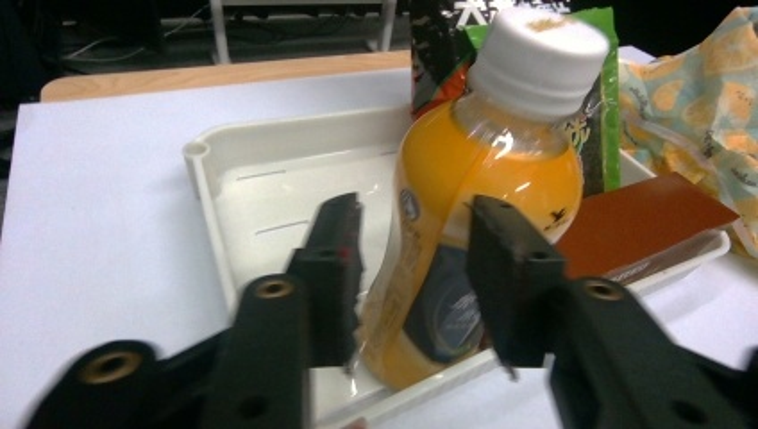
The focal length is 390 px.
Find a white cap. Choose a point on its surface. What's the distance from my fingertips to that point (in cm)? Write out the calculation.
Where the fingertips would meet: pixel (411, 240), depth ≈ 11.4 cm
White cap: pixel (535, 68), depth ≈ 9.5 cm
Forward = object depth - fingertip depth = 9.5 - 11.4 = -1.9 cm
Right of the fingertips ≈ 2.9 cm
Down from the fingertips ≈ -4.3 cm
Total distance = √(forward² + right² + down²) = √((-1.9)² + 2.9² + (-4.3)²) = 5.5 cm
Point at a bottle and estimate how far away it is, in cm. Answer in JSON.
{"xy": [485, 147], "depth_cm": 11.1}
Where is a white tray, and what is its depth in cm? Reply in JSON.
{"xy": [269, 167], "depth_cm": 29.1}
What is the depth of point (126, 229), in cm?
23.8
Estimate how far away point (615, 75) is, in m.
0.269
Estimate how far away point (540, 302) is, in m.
0.074
